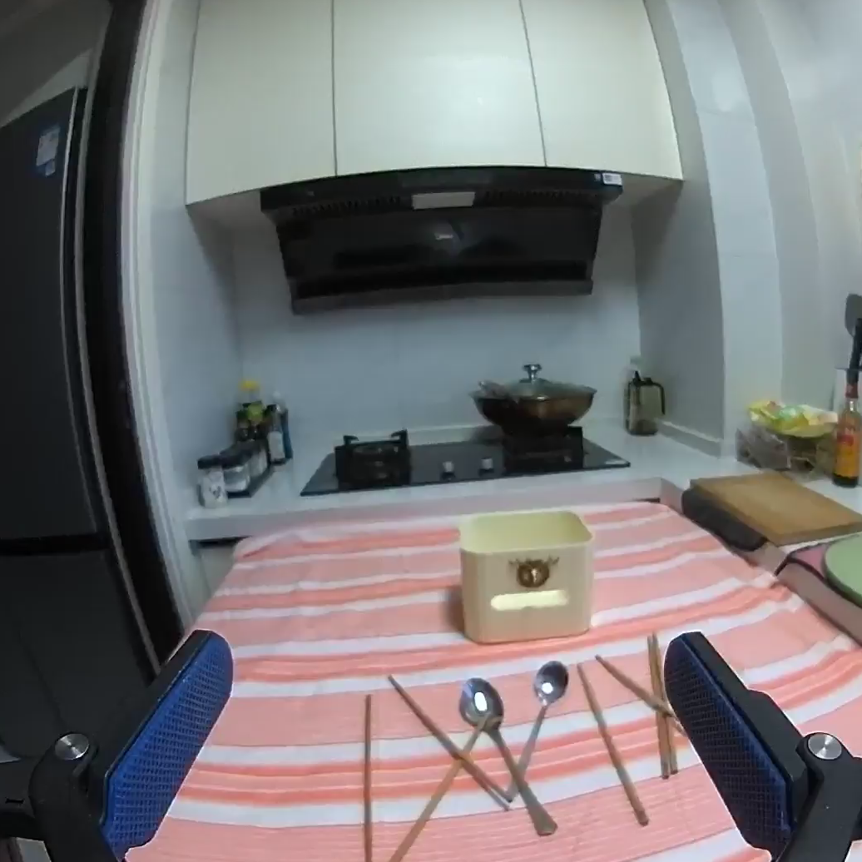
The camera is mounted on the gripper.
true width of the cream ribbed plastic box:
15.6 cm
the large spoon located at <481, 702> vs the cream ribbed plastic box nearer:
The large spoon
